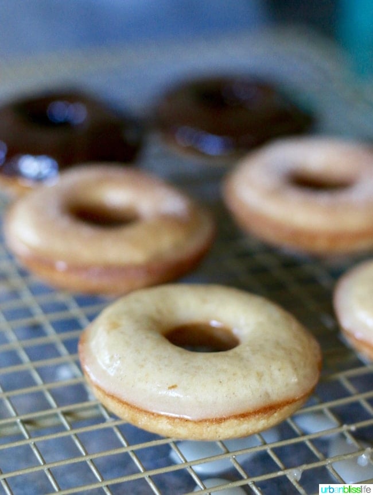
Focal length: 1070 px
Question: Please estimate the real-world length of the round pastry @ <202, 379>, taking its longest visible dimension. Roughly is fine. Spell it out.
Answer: Eight centimetres.

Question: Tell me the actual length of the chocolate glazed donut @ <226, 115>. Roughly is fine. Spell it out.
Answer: Seven centimetres.

